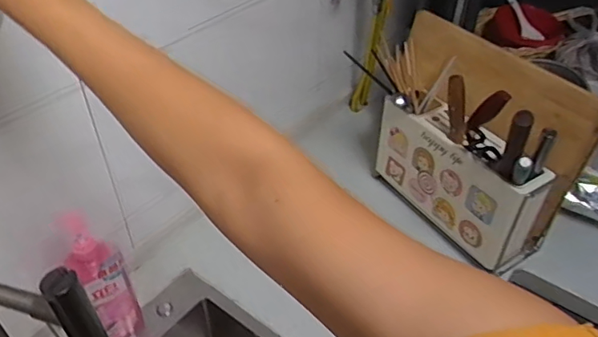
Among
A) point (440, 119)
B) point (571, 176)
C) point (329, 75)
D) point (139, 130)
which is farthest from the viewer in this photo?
point (329, 75)

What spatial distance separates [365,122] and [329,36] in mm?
298

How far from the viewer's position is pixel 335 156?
120.0cm

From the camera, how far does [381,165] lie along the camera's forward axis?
112.8 centimetres

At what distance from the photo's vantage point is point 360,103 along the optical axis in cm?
142.4

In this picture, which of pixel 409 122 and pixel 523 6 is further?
pixel 523 6

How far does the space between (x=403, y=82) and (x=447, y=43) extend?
0.143 meters

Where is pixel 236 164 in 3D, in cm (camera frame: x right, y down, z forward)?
(-4.2, -0.3, 34.2)

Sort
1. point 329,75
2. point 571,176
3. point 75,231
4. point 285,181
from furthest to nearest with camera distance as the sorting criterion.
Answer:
point 329,75 → point 571,176 → point 75,231 → point 285,181

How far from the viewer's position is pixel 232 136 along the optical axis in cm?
35.0

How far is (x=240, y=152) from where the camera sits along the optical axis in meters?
0.345

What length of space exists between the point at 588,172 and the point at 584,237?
5.23 inches

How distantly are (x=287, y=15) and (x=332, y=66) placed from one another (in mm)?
186

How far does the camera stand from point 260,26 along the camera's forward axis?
1.175 metres

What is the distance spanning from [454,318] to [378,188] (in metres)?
0.908

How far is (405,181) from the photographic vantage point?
3.482 ft

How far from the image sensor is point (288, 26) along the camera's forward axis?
117.5 cm

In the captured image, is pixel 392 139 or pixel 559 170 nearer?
pixel 559 170

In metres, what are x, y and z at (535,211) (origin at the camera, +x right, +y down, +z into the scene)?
(0.423, 0.077, 0.908)

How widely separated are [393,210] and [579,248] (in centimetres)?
38.5

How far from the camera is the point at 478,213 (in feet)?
2.979

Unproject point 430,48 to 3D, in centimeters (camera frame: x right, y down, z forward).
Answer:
(27.8, -25.4, 107.8)
